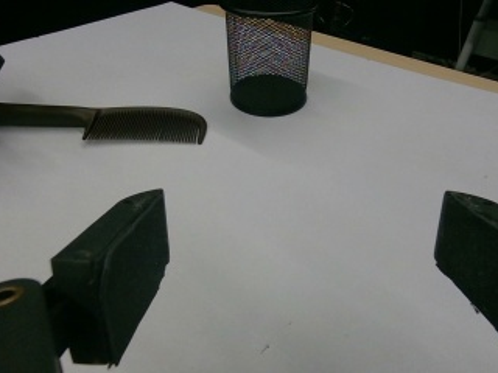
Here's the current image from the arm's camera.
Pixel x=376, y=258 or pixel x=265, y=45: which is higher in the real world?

Pixel x=265, y=45.

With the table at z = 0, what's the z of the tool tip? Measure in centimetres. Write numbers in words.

Ten centimetres.

